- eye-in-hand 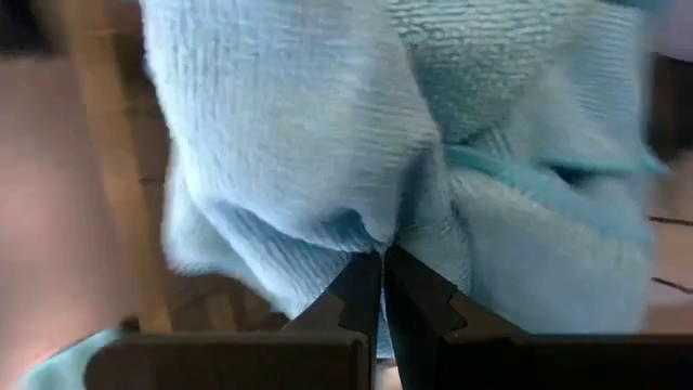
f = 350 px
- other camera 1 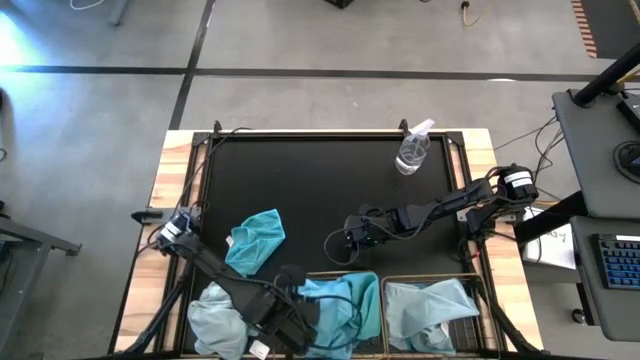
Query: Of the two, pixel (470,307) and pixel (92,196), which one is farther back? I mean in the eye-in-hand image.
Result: pixel (92,196)
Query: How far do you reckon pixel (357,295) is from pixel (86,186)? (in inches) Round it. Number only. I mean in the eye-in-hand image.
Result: 11
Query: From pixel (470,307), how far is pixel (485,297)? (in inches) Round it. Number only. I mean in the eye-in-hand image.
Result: 2
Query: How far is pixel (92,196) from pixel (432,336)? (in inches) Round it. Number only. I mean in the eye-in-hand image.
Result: 12
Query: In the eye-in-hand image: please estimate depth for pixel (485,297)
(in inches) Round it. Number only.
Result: 5
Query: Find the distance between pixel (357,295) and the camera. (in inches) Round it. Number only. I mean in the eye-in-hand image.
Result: 3
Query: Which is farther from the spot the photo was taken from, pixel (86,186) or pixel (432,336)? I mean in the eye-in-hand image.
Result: pixel (86,186)
